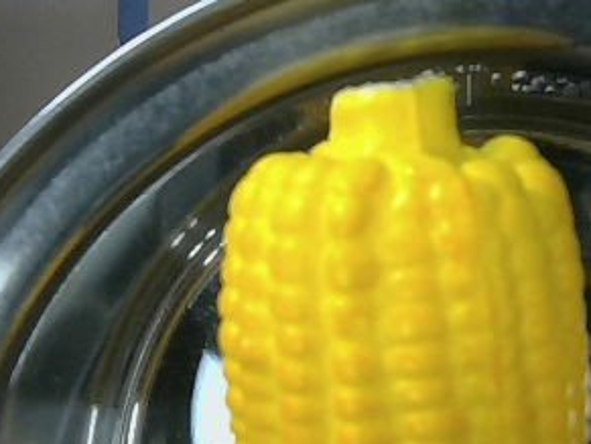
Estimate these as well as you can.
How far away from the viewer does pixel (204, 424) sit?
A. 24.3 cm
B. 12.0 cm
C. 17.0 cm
A
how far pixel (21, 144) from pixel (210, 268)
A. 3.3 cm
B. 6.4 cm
B
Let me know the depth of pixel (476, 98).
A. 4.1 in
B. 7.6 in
B
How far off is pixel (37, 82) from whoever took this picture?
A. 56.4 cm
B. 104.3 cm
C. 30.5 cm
C
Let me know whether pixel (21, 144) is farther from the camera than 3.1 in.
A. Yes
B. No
A
